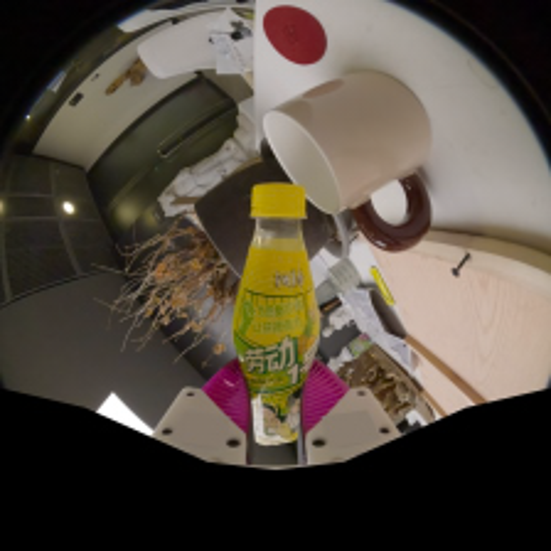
> Which sits closer to the camera, pixel column 217, row 190 or pixel column 311, row 188, in this frame?
Pixel column 311, row 188
> Which sits closer to the camera, pixel column 126, row 148 or pixel column 232, row 220, in this frame?
Pixel column 232, row 220
> Which sits closer to the camera, pixel column 198, row 207 or pixel column 121, row 323, in this frame?
Pixel column 198, row 207
> Quick one: depth of pixel column 124, row 392 in metres?
Approx. 1.406 metres
> Distance of pixel column 126, row 148 relative to pixel column 124, row 392 in metres?
Approx. 3.386 metres
